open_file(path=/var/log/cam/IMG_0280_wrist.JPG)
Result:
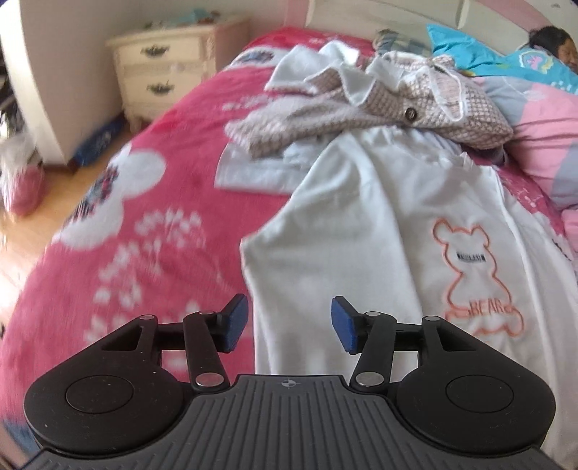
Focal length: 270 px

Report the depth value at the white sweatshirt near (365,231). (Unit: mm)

296 mm from the camera.

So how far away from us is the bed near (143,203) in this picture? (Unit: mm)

That's 296 mm.

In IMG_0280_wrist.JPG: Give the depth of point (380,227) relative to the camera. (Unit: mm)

The camera is 296 mm from point (380,227).

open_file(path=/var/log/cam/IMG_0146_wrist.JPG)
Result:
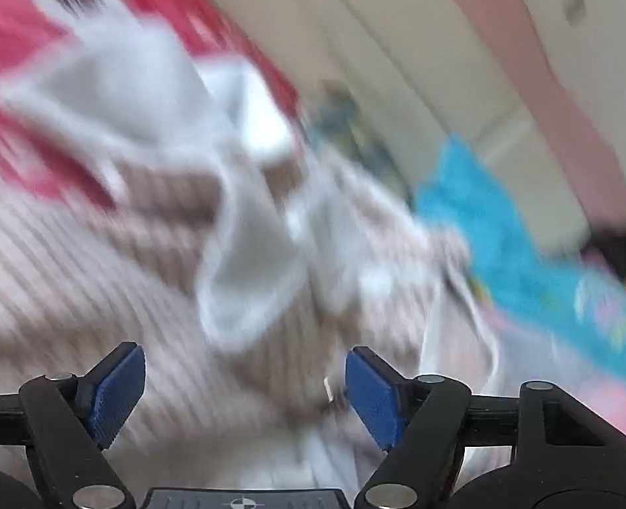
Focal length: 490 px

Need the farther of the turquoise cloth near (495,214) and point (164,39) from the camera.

The turquoise cloth near (495,214) is deeper.

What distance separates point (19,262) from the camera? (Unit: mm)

Looks like 158 mm.

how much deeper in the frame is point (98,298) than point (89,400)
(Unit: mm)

Around 98 mm deeper.

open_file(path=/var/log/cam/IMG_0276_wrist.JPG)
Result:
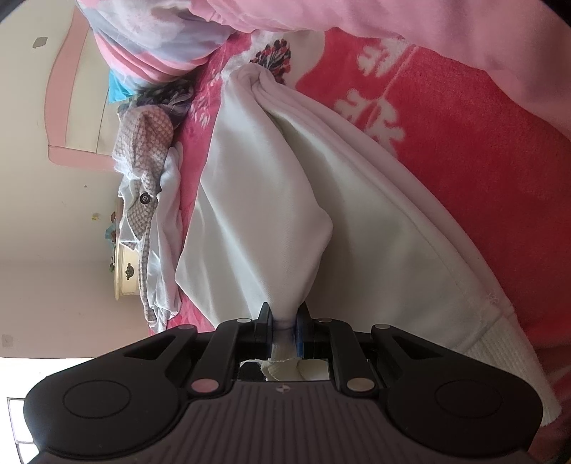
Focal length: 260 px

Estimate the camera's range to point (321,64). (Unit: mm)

The camera is 192 mm from point (321,64).

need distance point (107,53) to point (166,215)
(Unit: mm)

Around 347 mm.

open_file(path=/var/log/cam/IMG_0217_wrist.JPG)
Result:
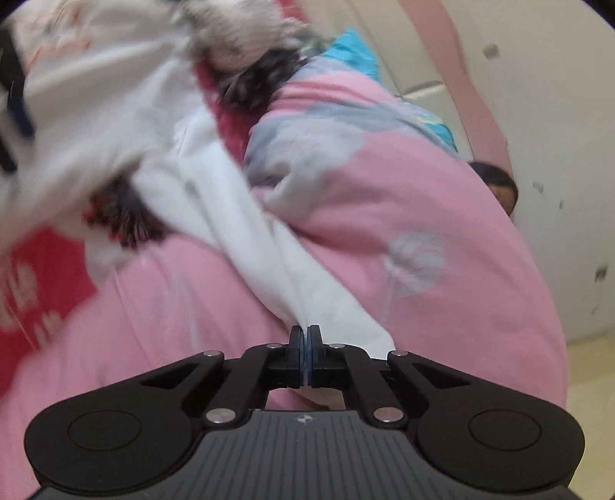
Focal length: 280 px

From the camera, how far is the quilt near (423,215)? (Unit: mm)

About 191 mm from the camera.

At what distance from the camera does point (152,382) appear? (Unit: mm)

It's roughly 69 mm from the lens.

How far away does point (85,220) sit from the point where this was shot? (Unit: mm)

Estimated at 222 mm.

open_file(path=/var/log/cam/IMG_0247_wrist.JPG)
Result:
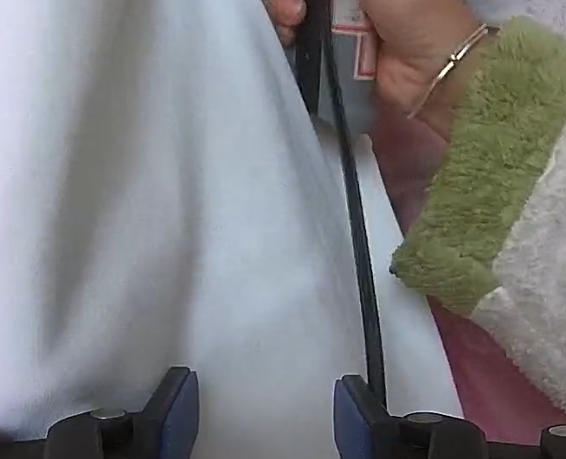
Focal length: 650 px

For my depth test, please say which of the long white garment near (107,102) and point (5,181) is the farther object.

The long white garment near (107,102), by depth.

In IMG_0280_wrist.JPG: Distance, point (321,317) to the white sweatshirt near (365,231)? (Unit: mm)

approx 115 mm

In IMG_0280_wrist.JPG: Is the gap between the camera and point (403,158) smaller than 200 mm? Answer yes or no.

No.

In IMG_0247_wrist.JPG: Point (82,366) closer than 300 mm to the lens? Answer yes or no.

Yes.

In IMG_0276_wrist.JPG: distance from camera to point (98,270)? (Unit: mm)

Roughly 1617 mm from the viewpoint.

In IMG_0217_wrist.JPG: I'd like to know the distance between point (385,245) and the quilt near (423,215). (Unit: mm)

I'd say 35 mm.

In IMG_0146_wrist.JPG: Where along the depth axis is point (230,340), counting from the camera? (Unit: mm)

Maybe 229 mm.

